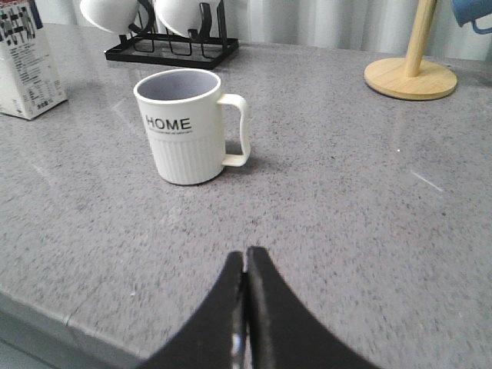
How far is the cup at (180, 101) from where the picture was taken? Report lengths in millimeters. 329 millimeters
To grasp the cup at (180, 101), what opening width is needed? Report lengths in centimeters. 10 centimeters
